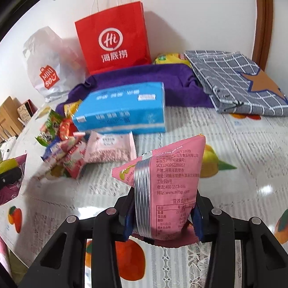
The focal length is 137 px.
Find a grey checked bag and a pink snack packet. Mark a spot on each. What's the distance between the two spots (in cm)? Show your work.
Grey checked bag: at (238, 81), depth: about 30.6 cm
Pink snack packet: at (172, 173), depth: about 8.6 cm
Gap across the image: about 29.0 cm
Depth gap = 30.6 - 8.6 = 22.0 cm
Total distance = sqrt(gap across the image^2 + depth gap^2) = sqrt(29.0^2 + 22.0^2) = 36.4 cm
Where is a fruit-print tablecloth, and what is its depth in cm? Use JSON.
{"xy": [249, 155], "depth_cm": 18.4}
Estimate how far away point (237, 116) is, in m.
0.243
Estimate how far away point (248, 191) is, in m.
0.147
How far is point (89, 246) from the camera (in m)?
0.108
